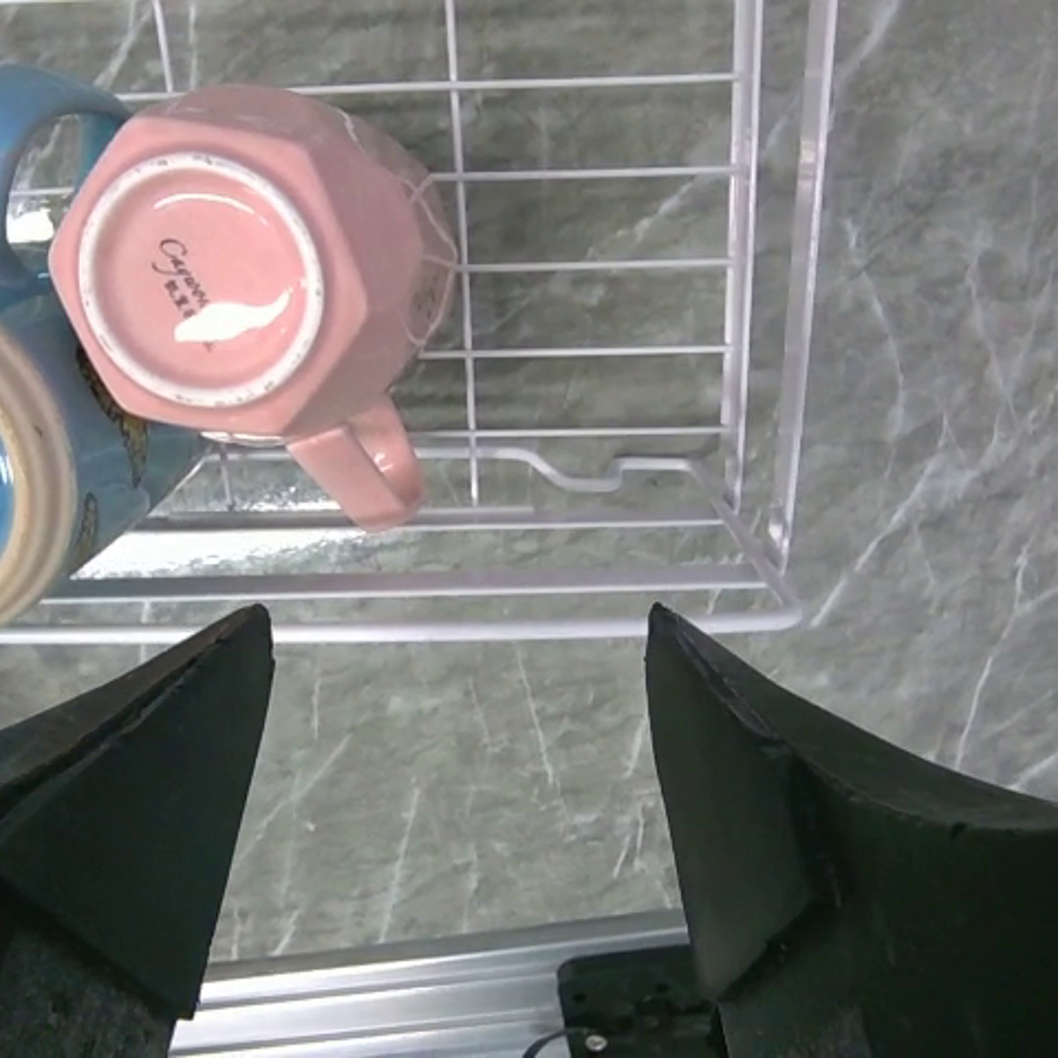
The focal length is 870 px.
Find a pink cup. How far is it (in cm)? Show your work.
Pixel: (254, 254)
Edges: (81, 185), (417, 351)
Size in pixels = sqrt((417 - 81)^2 + (351 - 185)^2) = 375 px
Actual size: about 7.5 cm
Distance from the camera = focal length * actual size / size in pixels = 870 * 7.5 / 375 = 17.4 cm
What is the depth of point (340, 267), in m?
0.164
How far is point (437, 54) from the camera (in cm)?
29.0
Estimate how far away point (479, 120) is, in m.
0.297
